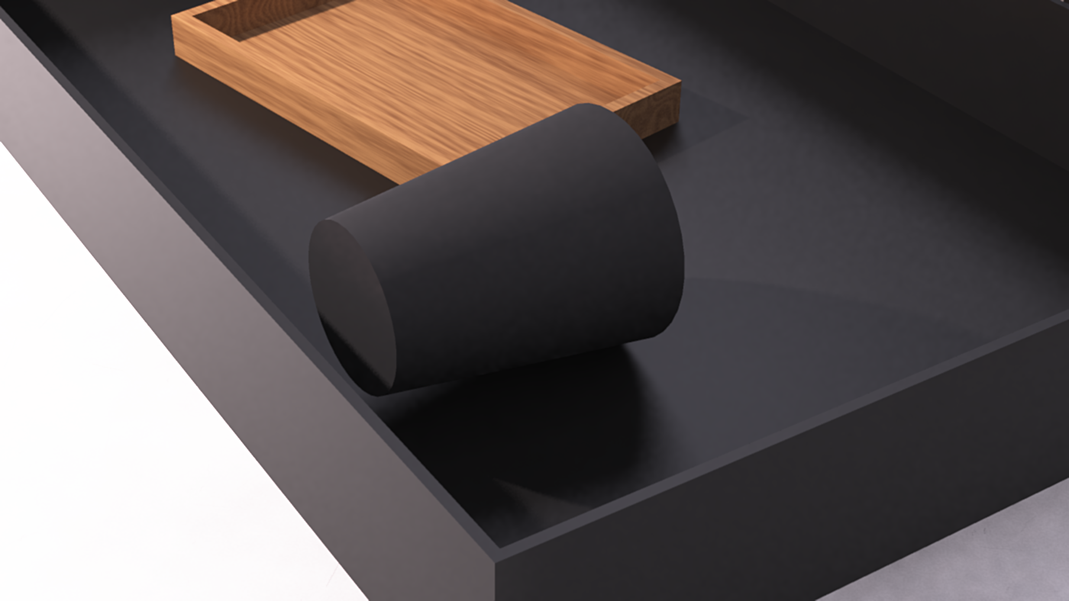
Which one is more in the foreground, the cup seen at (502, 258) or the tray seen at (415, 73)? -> the cup
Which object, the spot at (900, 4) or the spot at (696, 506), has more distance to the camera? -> the spot at (900, 4)
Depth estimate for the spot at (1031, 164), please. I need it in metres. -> 0.795 metres
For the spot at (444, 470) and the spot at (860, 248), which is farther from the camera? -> the spot at (860, 248)
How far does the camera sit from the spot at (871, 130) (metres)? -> 0.818 metres
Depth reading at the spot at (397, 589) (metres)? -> 0.535 metres
